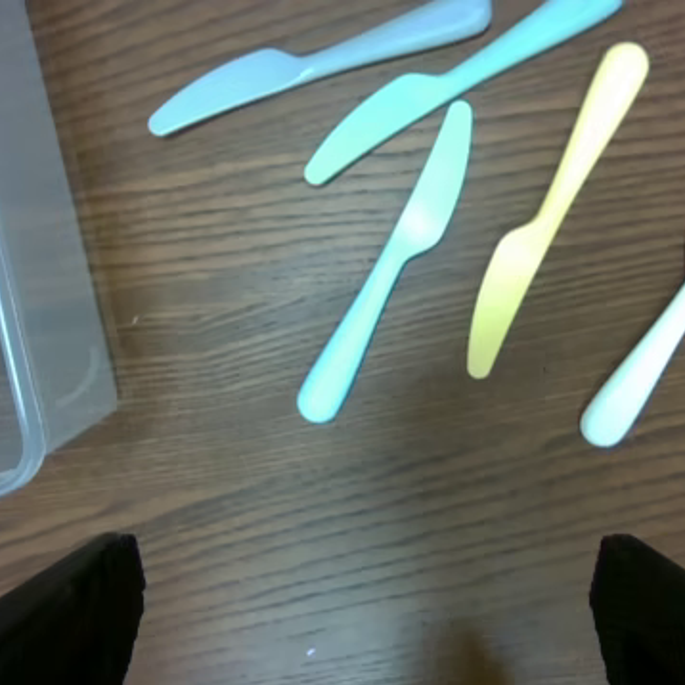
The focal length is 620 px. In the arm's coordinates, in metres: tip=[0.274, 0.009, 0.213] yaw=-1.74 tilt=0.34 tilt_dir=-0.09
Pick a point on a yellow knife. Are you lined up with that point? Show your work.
Yellow knife: at (517, 259)
Where the gripper would land: (371, 369)
Offset right in the picture ≈ 0.071 m
Offset up in the picture ≈ 0.056 m
Picture right, in the arm's axes = (cos(yaw), sin(yaw)) = (cos(-1.74), sin(-1.74)) = (-0.168, -0.986)
Picture up, in the arm's axes = (-sin(yaw), cos(yaw)) = (0.986, -0.168)
Move = offset right · picture right + offset up · picture up = 0.071 · (-0.168, -0.986) + 0.056 · (0.986, -0.168) = (0.043, -0.079) m
Goal = tip + move = (0.274, 0.009) + (0.043, -0.079) = (0.317, -0.070) m
Length of the move = √(0.043² + (-0.079)²) = 0.090 m
Lined up (within 0.02 m)? 0.090 ≥ 0.02, so no
